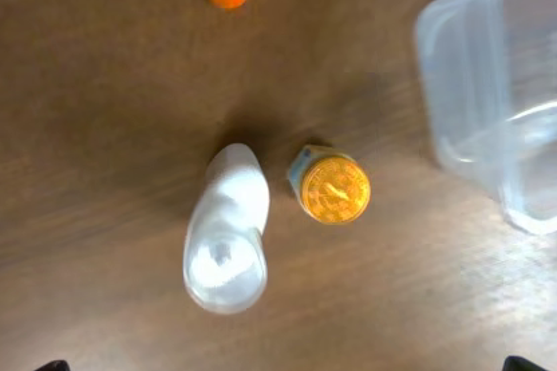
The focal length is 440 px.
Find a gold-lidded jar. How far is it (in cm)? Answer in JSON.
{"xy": [330, 188], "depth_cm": 24.4}
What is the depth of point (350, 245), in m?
0.314
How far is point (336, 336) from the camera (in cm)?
33.6
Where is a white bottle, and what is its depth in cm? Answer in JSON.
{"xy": [226, 231], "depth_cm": 16.5}
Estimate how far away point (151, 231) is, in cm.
29.1
